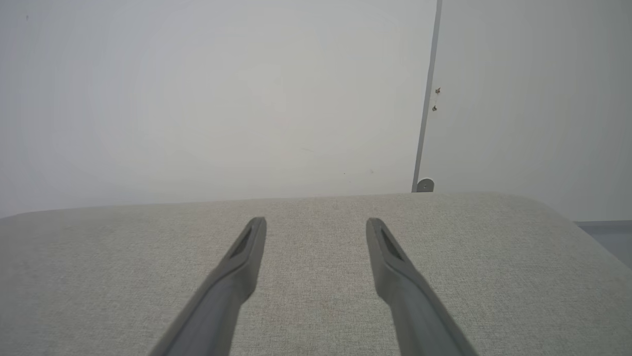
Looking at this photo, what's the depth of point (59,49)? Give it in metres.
0.485 m
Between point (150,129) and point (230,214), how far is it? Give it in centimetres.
33.3 cm
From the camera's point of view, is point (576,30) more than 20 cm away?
yep
